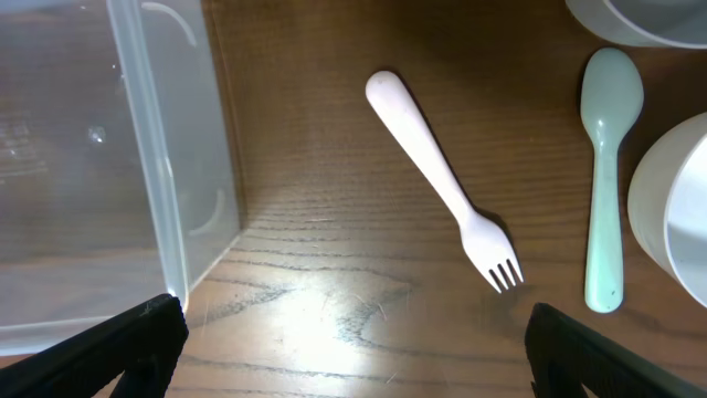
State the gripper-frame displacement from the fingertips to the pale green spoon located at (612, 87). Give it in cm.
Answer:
14.6 cm right / 4.4 cm up / 13.6 cm forward
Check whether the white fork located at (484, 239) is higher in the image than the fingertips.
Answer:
Yes
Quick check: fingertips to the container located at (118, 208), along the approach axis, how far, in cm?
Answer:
14.3 cm
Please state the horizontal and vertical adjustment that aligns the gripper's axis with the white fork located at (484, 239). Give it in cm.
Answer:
8.2 cm right / 4.4 cm down
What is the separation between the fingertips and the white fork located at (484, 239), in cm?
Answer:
15.1 cm
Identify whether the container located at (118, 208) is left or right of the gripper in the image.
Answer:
Left
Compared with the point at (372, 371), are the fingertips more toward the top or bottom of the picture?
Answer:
Top
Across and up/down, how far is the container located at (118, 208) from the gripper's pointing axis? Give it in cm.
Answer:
15.8 cm left / 3.6 cm down
